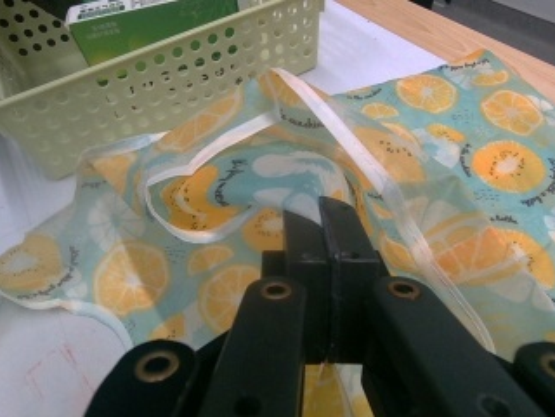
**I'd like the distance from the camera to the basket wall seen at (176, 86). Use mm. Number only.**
310

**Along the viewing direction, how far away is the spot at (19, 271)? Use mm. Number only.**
249

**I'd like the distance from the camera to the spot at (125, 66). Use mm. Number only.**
276

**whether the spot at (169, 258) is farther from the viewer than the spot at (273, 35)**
Nope.

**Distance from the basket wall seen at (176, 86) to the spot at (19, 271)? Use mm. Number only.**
177

